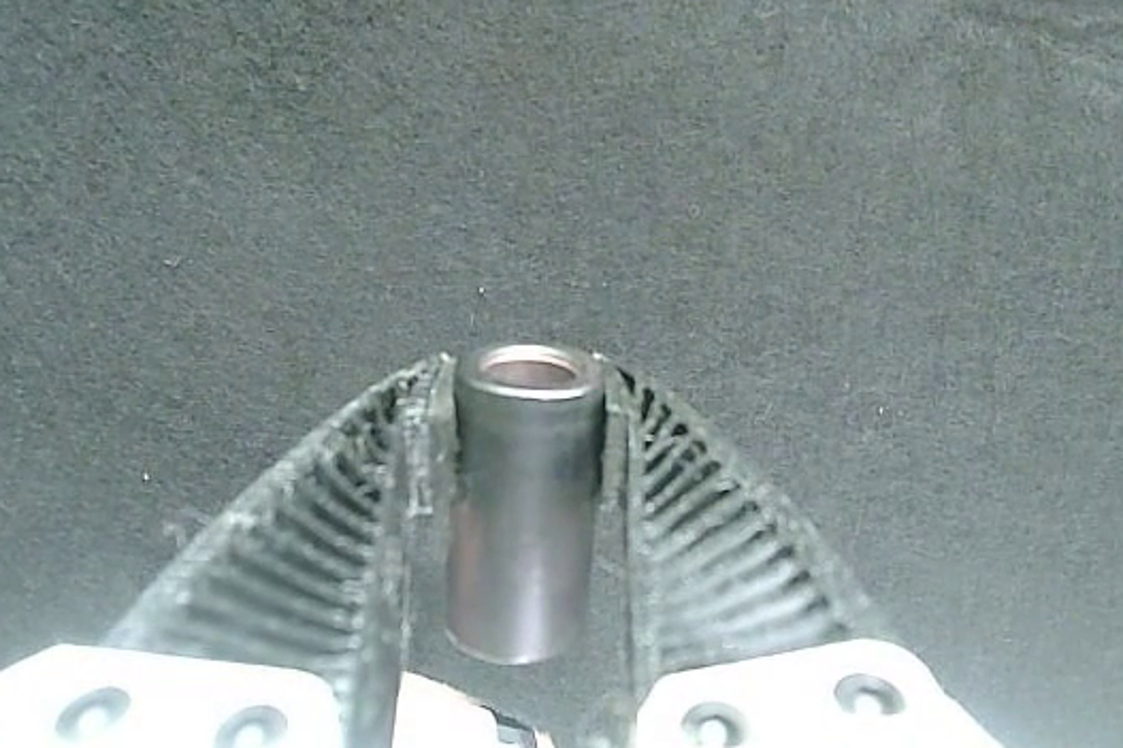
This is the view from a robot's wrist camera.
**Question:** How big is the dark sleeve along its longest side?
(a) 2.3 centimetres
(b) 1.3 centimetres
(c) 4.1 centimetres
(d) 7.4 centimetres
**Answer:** c

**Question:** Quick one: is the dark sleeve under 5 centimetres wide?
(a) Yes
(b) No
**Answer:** a

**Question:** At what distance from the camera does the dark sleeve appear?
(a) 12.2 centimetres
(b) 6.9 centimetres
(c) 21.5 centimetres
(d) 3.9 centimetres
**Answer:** a

